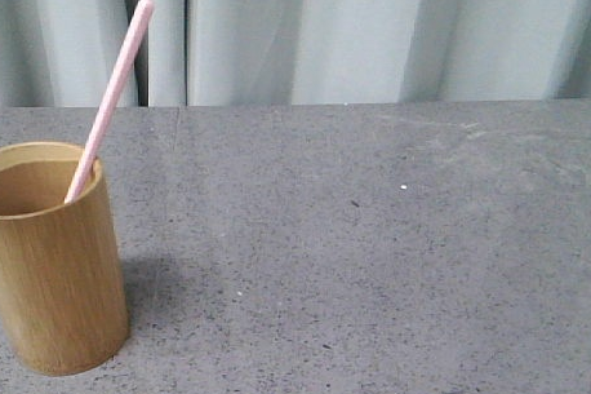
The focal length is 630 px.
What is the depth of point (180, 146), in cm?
63.5
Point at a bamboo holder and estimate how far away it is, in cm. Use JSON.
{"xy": [44, 256], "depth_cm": 34.6}
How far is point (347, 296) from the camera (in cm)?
47.2
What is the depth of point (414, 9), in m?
0.64
